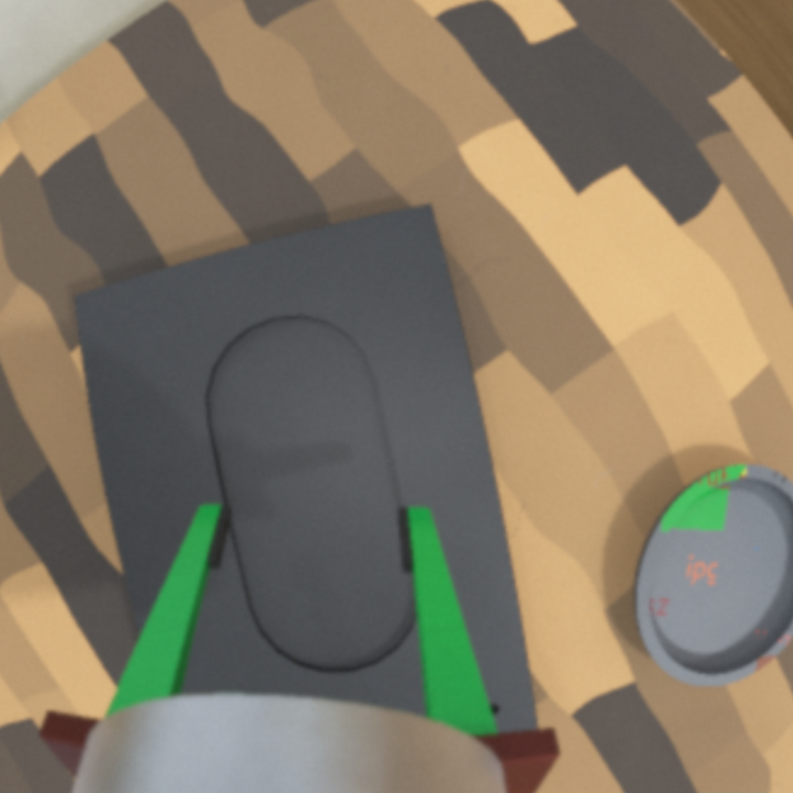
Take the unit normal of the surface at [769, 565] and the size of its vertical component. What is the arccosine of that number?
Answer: 0 deg.
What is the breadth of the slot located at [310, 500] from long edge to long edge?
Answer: 2.1 inches.
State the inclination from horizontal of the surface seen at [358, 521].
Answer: 0 deg.
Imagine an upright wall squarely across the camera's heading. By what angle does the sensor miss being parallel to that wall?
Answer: 87 deg.
